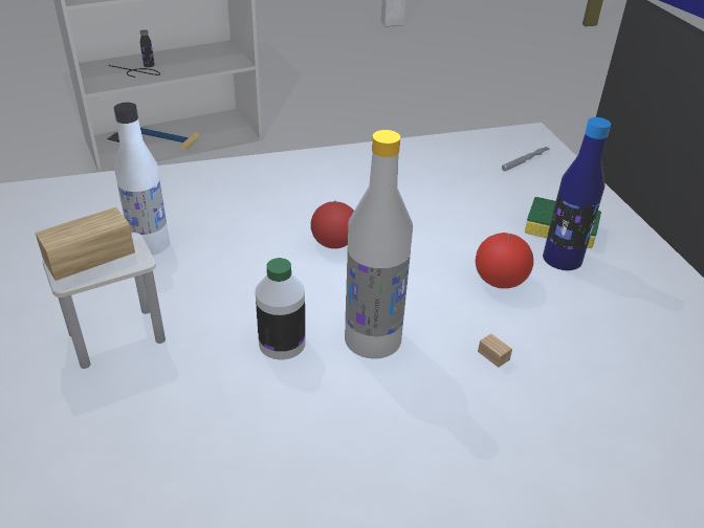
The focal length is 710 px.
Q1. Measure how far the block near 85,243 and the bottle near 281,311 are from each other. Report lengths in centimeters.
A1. About 24.3 cm.

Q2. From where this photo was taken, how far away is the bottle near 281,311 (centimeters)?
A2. About 86.2 cm.

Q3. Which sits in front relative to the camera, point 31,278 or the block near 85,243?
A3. The block near 85,243.

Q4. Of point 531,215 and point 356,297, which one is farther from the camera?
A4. Point 531,215.

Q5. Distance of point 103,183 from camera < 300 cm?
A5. Yep.

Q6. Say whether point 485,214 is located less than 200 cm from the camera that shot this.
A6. Yep.

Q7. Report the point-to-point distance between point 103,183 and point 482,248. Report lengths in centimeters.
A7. About 66.6 cm.

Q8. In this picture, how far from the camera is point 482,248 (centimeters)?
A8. About 101.5 cm.

